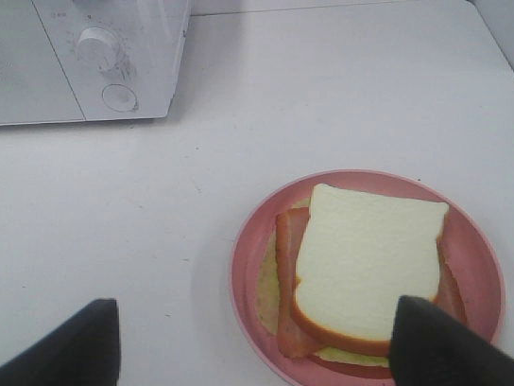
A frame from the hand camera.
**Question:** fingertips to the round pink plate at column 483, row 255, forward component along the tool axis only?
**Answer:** 9.3 inches

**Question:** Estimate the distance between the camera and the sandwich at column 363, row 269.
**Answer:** 13.6 inches

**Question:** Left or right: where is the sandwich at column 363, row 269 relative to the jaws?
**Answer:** right

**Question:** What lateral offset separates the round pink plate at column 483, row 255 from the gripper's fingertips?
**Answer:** 7.3 inches to the right

